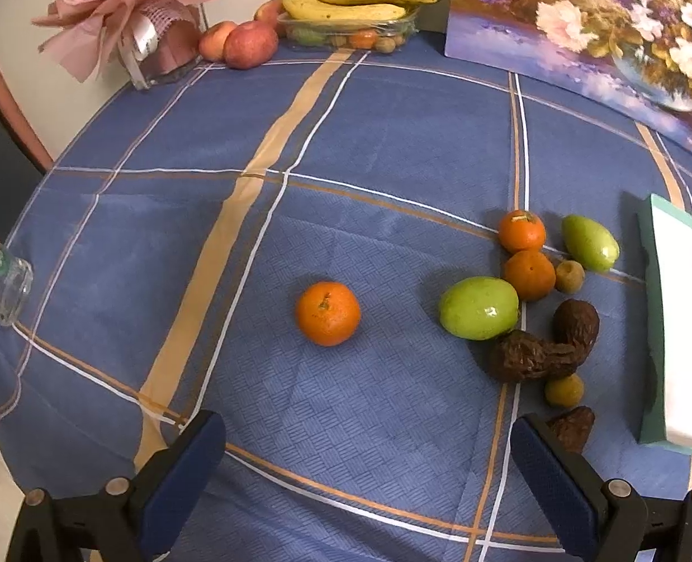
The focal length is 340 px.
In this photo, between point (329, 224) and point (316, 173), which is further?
point (316, 173)

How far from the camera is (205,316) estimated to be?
0.744 feet

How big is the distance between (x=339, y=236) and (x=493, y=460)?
0.598 ft

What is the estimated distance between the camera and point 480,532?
14.8 centimetres

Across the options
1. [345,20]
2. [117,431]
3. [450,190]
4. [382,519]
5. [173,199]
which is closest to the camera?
[382,519]

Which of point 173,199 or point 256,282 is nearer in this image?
point 256,282

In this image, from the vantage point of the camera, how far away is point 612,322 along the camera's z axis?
0.652ft

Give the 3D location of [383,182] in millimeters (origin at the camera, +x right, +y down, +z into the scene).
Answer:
(30, -80, 267)

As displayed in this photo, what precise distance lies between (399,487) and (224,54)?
1.681 feet

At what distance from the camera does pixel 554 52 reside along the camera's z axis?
0.308 meters

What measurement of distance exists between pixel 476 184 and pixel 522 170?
0.175 feet

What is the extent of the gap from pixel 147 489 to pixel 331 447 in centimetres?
13.6

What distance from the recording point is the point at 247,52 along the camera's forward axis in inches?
14.34

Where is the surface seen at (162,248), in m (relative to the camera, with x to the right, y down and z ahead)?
(-0.153, -0.030, 0.258)

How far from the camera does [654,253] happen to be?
0.196 meters

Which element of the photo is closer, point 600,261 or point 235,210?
point 600,261

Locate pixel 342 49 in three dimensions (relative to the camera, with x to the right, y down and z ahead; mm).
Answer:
(-9, -319, 393)

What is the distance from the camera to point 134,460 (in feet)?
0.594

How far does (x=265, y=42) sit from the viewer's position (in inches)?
14.37

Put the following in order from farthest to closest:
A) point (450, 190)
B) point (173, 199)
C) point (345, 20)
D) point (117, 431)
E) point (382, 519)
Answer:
point (345, 20) > point (173, 199) > point (450, 190) > point (117, 431) > point (382, 519)

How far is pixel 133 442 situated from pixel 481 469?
0.756 ft

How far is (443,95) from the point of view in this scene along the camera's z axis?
0.321 metres

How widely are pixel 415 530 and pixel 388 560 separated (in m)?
0.024
